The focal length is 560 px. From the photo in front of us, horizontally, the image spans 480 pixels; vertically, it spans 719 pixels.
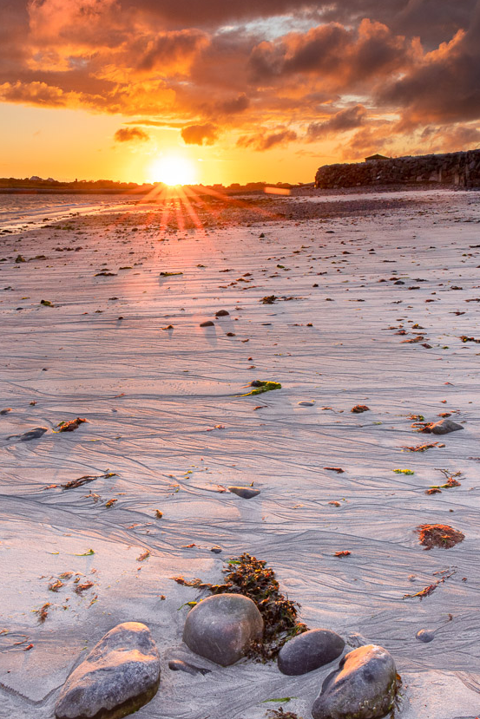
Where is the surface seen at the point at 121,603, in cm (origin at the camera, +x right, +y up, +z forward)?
(-55, -114, 252)

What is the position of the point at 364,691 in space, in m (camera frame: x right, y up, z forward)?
(0.44, -1.17, 1.90)

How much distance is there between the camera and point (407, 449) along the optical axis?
3849 millimetres

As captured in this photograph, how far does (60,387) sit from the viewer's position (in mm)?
5430

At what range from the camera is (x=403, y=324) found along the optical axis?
6.94 meters

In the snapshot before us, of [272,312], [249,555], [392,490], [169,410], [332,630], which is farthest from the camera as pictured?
[272,312]

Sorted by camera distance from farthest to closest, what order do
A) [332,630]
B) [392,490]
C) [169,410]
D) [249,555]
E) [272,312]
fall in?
[272,312], [169,410], [392,490], [249,555], [332,630]

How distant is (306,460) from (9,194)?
80.7m

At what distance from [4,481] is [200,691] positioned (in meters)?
2.22

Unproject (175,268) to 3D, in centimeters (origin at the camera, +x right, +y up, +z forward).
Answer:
(-139, 194, 1213)

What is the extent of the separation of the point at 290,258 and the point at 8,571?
10.8 meters

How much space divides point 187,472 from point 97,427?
3.69 feet

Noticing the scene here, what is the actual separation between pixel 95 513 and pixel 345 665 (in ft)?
5.92

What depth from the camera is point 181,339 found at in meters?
6.79

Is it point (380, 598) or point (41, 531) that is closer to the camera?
point (380, 598)

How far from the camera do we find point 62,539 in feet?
9.95

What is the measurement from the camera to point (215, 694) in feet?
6.75

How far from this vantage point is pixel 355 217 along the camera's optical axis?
21.4 metres

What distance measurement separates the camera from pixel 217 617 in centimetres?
225

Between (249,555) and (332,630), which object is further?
(249,555)

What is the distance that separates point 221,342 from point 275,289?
3073 mm

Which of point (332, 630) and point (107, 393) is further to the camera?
point (107, 393)

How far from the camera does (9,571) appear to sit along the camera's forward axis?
9.07 ft
